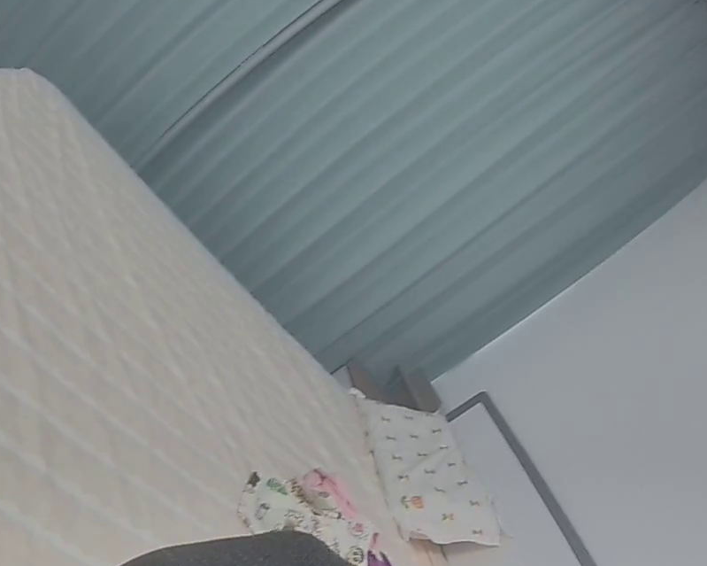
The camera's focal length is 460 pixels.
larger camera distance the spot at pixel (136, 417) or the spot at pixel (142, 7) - The spot at pixel (142, 7)
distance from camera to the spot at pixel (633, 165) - 2.02 m
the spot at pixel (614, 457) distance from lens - 1.37 m
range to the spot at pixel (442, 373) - 2.27 m
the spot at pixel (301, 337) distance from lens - 2.05 m
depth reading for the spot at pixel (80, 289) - 0.75 m
